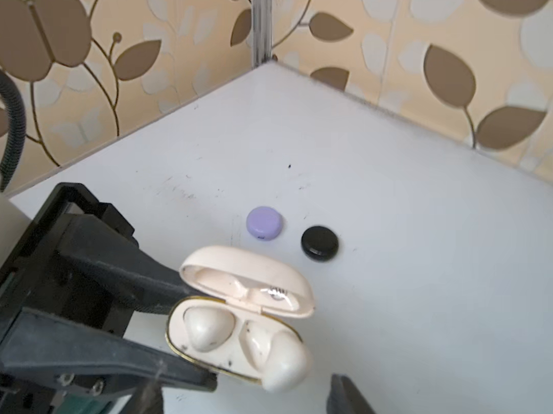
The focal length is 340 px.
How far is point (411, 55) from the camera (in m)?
0.624
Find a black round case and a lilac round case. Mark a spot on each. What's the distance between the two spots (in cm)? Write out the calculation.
Black round case: at (320, 243), depth ≈ 44.5 cm
Lilac round case: at (264, 223), depth ≈ 47.1 cm
Offset across the image ≈ 7.5 cm
Depth offset = 47.1 - 44.5 = 2.6 cm
Total distance = sqrt(offset across the image^2 + depth offset^2) = sqrt(7.5^2 + 2.6^2) = 7.9 cm
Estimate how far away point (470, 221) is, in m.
0.488
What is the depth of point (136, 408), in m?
0.077
